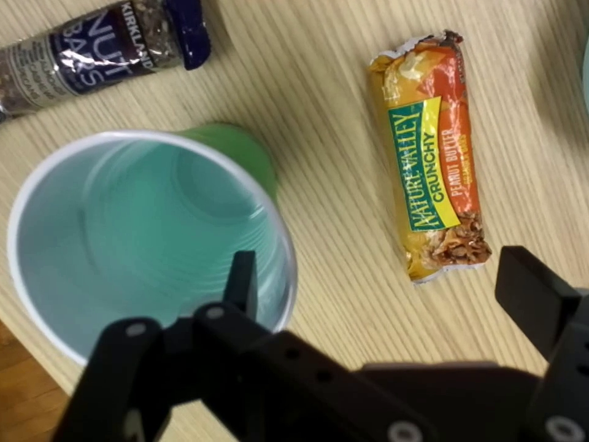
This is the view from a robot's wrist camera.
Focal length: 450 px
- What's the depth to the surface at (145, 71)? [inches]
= 8.6
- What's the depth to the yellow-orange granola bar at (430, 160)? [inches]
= 8.6
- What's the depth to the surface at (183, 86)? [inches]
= 9.3
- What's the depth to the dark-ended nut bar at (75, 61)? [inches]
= 8.3
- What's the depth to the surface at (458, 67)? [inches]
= 8.0
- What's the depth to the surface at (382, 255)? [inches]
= 10.5
